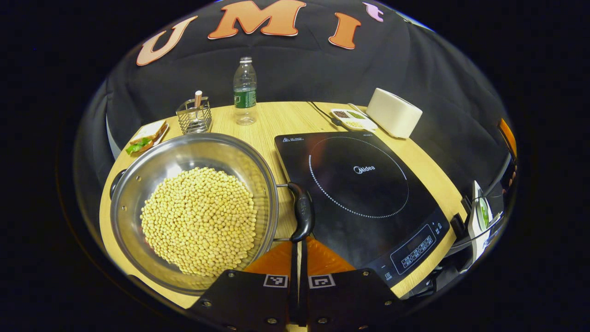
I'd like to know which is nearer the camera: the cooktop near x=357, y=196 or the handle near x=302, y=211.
handle
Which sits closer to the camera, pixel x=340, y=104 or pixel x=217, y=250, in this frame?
pixel x=217, y=250
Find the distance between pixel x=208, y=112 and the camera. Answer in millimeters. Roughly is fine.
322
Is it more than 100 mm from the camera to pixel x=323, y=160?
Yes.
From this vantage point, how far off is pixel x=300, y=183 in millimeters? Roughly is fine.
197
